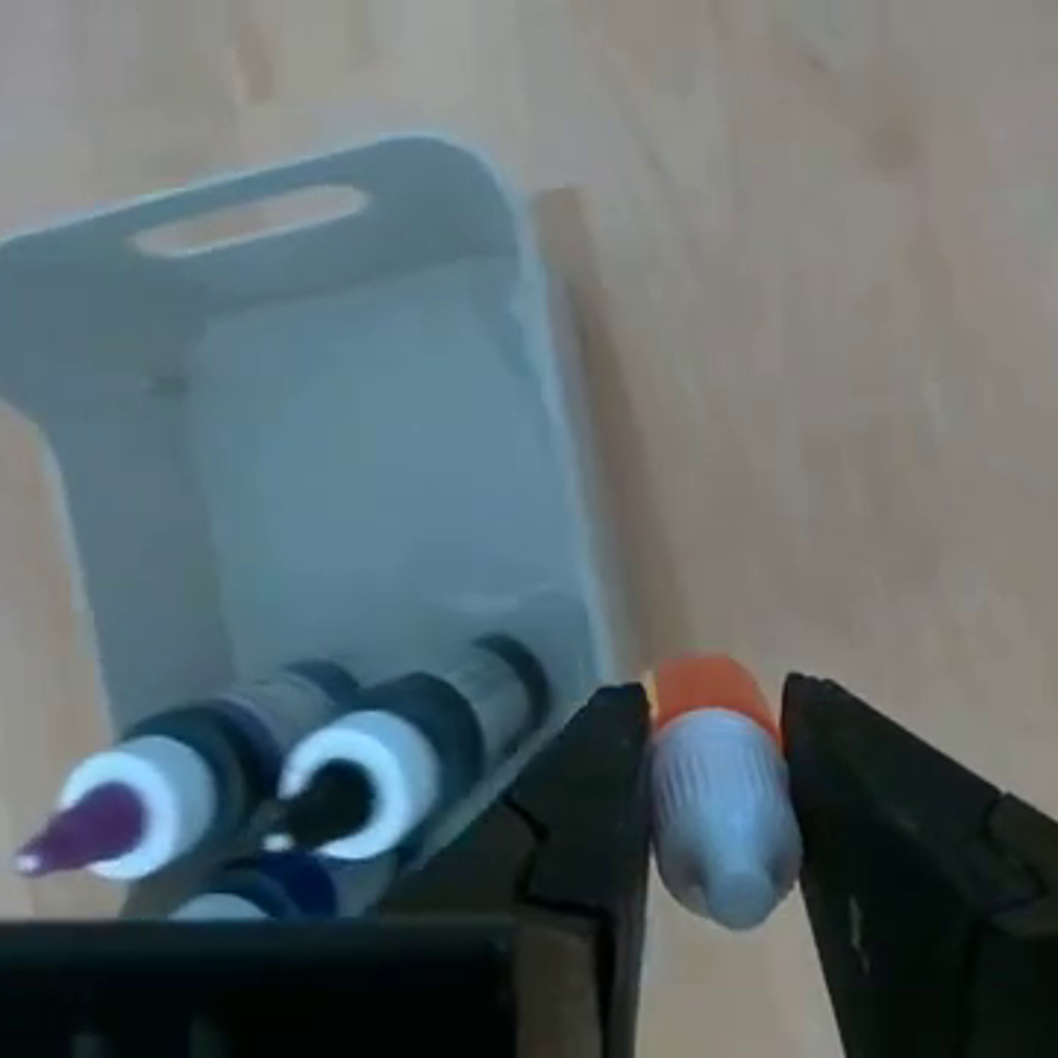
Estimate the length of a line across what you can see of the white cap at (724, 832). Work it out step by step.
True size ≈ 2.1 cm
Opposite edges: (700, 709), (744, 928)
Size in the image = √((744 − 700)² + (928 − 709)²) = 223 px
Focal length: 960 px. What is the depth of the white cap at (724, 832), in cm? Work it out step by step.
Depth = focal length × true size / size in the image = 960 × 2.1 / 223 = 9.0 cm
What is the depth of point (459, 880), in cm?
6.3
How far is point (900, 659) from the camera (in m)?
0.262
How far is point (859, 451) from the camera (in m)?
0.259
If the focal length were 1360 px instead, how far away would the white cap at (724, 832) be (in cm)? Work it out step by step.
Depth = focal length × true size / size in the image = 1360 × 2.1 / 223 = 12.8 cm
